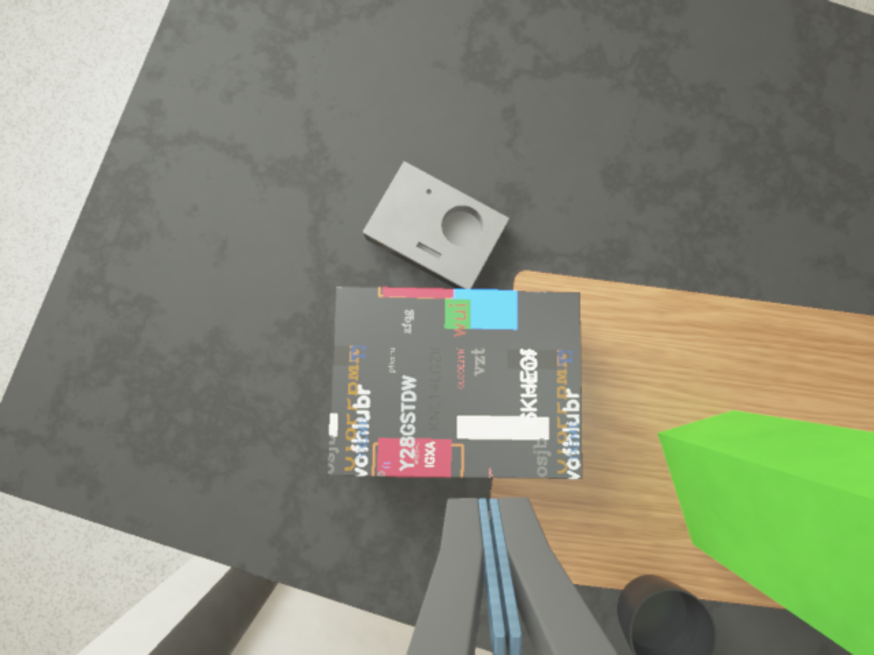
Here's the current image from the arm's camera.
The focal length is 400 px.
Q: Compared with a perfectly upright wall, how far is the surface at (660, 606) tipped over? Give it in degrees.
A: 90 deg
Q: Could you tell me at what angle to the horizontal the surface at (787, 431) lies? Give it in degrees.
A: 90 deg
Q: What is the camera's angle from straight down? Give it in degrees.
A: 5 deg
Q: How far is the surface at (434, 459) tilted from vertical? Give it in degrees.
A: 90 deg
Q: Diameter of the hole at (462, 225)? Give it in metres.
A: 0.03 m
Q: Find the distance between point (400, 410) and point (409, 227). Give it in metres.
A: 0.14 m
